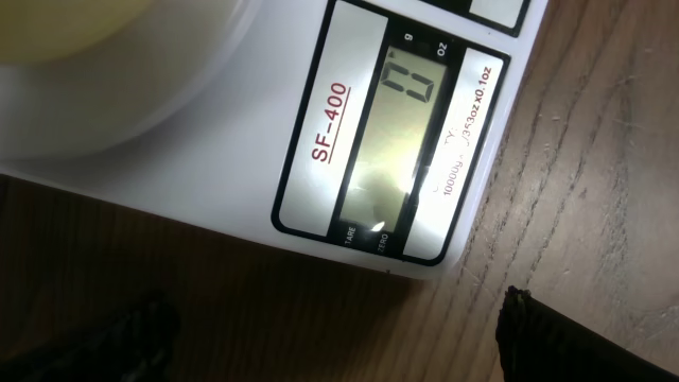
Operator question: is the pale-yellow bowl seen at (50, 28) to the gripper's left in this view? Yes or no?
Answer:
yes
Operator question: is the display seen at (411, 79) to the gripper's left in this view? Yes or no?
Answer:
no
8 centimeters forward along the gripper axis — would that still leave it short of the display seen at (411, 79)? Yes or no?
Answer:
no
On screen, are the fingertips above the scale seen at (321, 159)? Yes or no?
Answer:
No.
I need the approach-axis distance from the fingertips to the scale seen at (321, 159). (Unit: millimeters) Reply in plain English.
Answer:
In the pointing direction, the distance still to close between the jaws and the scale seen at (321, 159) is 23 millimeters.
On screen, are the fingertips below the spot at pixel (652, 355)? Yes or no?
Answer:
No.
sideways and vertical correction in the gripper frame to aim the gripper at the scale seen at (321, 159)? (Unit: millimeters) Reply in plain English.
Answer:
The alignment correction needed for the scale seen at (321, 159) in the gripper's own frame is 5 millimeters left and 37 millimeters up.
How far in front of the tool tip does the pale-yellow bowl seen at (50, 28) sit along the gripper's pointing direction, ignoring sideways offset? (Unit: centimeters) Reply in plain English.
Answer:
The approach-axis offset between the TCP and the pale-yellow bowl seen at (50, 28) is 1.4 centimeters.
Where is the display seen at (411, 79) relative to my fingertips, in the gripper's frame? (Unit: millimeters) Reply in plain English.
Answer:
In the tool frame, the offset from the fingertips to the display seen at (411, 79) is 21 millimeters right, 58 millimeters up and 33 millimeters forward.
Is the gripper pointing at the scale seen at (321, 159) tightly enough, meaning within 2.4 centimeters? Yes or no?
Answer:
no
